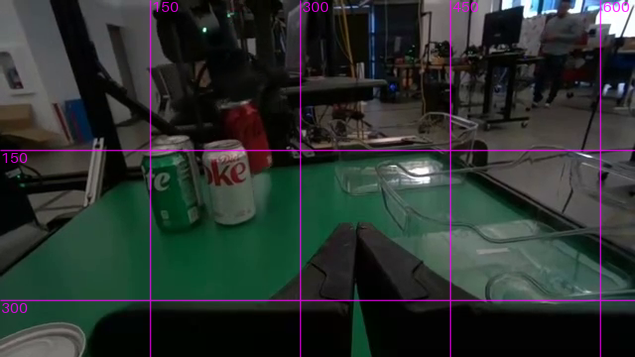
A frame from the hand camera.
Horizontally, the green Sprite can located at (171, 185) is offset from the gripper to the left.
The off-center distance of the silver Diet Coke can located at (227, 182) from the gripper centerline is 5.6 in to the left.
